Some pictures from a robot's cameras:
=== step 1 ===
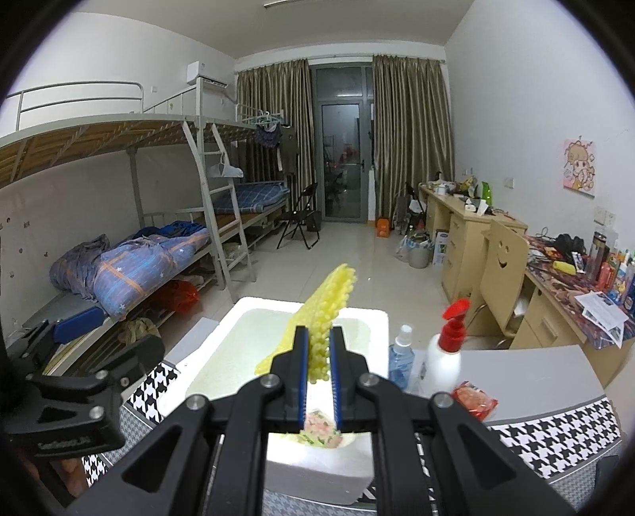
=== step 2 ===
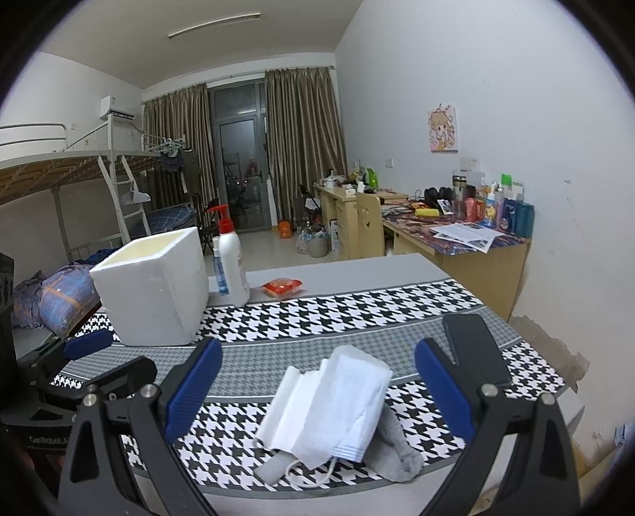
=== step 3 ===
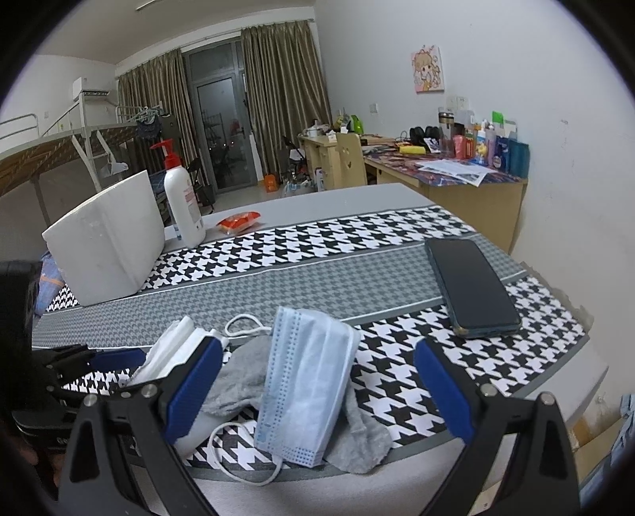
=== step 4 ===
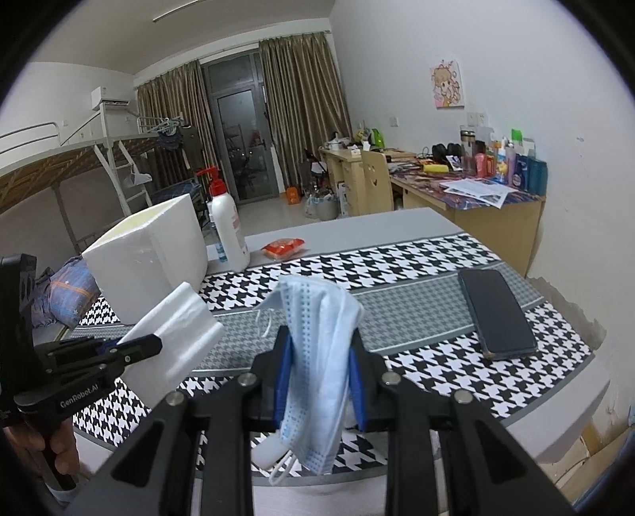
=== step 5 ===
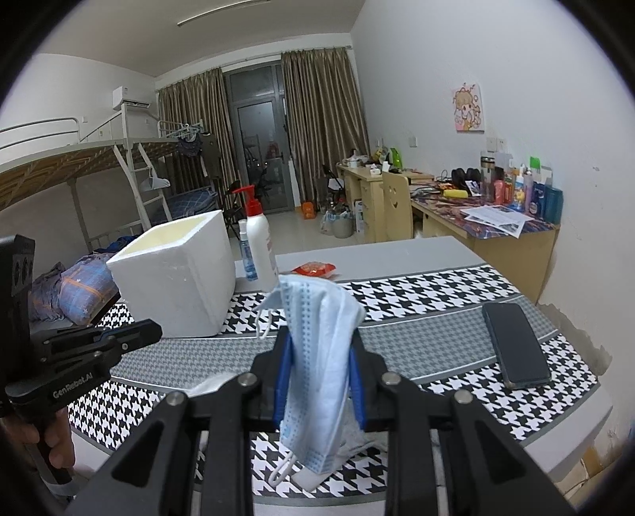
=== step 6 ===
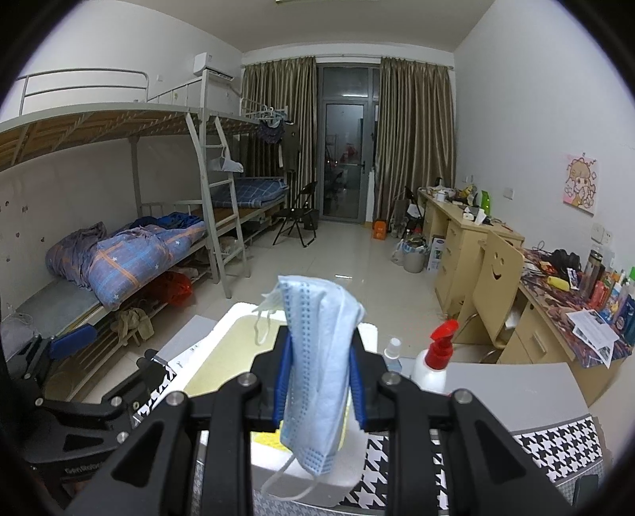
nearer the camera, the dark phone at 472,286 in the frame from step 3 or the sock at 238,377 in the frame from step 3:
The sock.
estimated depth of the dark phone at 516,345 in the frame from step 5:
0.8 feet.
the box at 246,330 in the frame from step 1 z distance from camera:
0.9 feet.
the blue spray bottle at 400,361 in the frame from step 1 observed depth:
1.0 feet.
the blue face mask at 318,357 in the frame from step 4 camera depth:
0.4 feet.
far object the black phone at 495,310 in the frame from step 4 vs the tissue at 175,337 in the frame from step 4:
The black phone.
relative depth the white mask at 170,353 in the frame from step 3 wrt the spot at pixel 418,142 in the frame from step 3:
-2.9 feet.
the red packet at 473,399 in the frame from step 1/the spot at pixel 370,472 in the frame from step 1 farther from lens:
The red packet at 473,399 in the frame from step 1.
